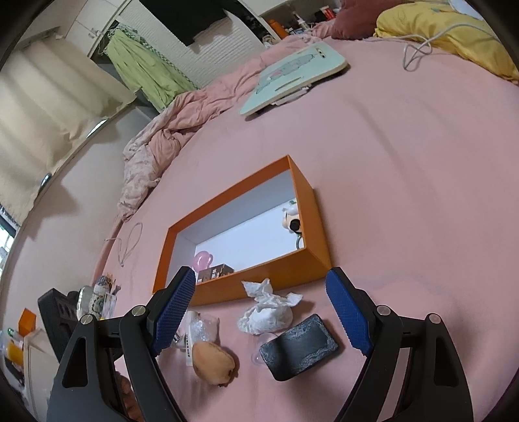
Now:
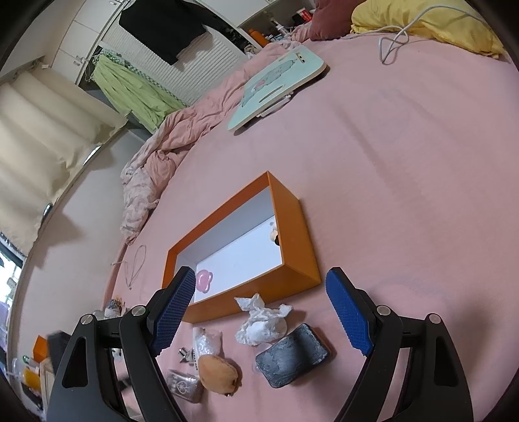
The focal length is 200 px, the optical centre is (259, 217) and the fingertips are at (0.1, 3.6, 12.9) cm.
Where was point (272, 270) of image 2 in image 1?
[287, 255]
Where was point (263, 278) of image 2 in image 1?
[274, 263]
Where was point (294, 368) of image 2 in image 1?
[300, 361]
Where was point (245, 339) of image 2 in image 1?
[247, 327]
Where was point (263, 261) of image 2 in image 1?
[273, 246]
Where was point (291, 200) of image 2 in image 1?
[307, 187]
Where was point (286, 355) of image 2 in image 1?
[294, 347]
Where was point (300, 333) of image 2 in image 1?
[310, 324]
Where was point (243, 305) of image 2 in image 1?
[251, 290]
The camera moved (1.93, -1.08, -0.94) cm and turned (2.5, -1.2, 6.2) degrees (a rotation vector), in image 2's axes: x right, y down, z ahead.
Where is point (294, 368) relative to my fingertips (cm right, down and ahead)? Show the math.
Match in image 1: (300, 361)
Lens distortion: too large to triangulate
Estimated depth ≈ 13.0 cm
Right of the camera ≈ 2.9 cm
Down from the camera ≈ 12.7 cm
Offset = (right, down, depth) - fingertips = (2.9, 12.7, 13.0) - (0.1, 3.6, 12.9) = (2.8, 9.1, 0.1) cm
Between the fingers? no
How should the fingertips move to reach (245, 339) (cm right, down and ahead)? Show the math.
Match in image 1: (247, 327)
Lens distortion: too large to triangulate
Estimated depth ≈ 18.4 cm
Right of the camera ≈ -1.5 cm
Down from the camera ≈ 13.0 cm
Offset = (right, down, depth) - fingertips = (-1.5, 13.0, 18.4) - (0.1, 3.6, 12.9) = (-1.6, 9.4, 5.5) cm
Between the fingers? no
